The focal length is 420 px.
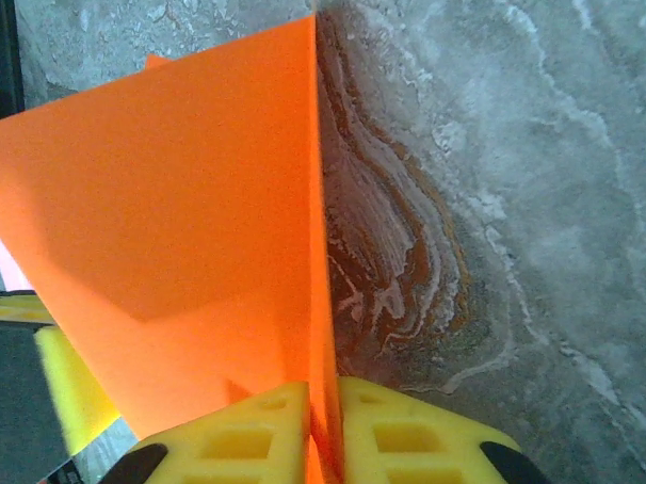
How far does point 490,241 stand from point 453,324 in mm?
19

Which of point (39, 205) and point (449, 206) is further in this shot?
point (39, 205)

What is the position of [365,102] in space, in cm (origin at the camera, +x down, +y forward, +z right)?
(-3.1, 9.4, 0.9)

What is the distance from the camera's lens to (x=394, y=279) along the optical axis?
0.312ft

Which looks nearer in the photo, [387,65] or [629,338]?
[629,338]

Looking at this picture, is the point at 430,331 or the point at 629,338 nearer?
the point at 629,338

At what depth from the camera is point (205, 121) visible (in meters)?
0.096

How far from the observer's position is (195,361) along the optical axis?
0.359ft

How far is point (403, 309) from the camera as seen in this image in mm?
95

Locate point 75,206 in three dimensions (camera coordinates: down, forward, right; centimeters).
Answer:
(-0.9, 10.3, -6.2)

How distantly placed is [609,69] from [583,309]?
3.8cm

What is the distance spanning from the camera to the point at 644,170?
0.061 metres

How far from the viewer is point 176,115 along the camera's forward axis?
0.097 m

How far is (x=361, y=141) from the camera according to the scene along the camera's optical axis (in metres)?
0.096

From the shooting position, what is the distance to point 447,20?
0.255ft

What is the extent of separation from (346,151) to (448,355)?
5.1cm

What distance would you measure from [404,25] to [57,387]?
123mm

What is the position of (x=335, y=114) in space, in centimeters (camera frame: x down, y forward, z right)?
(-3.1, 10.0, 0.3)

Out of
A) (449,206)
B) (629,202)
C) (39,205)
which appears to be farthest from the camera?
(39,205)

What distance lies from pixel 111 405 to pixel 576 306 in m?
0.119

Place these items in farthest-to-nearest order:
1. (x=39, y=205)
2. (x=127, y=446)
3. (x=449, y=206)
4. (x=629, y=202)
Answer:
(x=127, y=446) → (x=39, y=205) → (x=449, y=206) → (x=629, y=202)

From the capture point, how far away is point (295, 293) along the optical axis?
10.0cm

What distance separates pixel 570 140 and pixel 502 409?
52 millimetres
